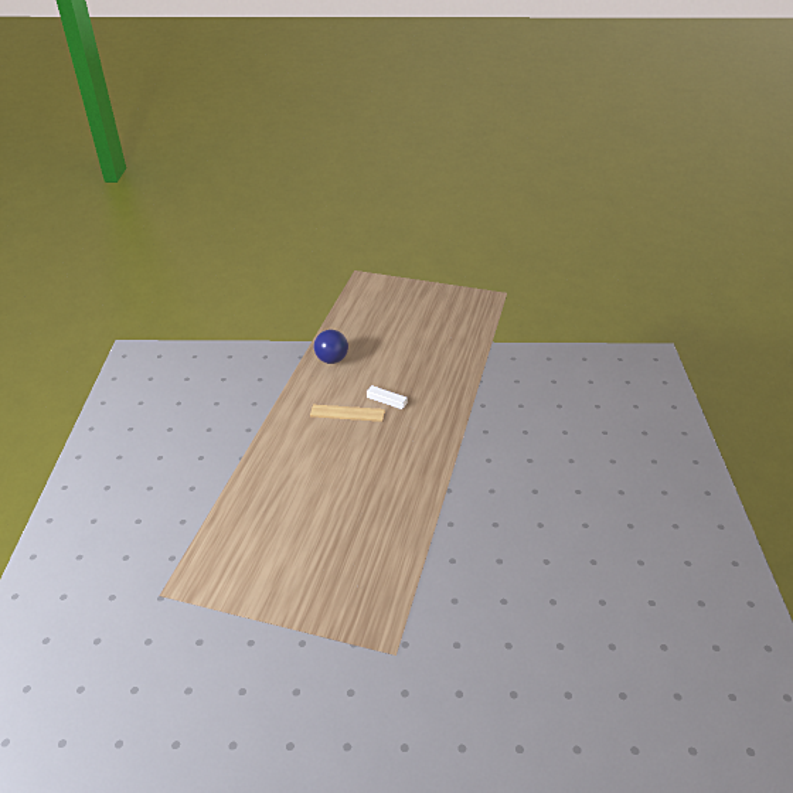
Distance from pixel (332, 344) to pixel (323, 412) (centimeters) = 10.5
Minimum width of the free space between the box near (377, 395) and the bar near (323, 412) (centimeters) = 1.3
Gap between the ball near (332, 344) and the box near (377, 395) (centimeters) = 6.7
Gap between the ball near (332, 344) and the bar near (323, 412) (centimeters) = 7.8
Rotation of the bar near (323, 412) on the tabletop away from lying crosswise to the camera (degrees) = 6
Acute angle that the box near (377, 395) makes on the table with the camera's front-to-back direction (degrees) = 63
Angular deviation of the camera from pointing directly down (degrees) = 49
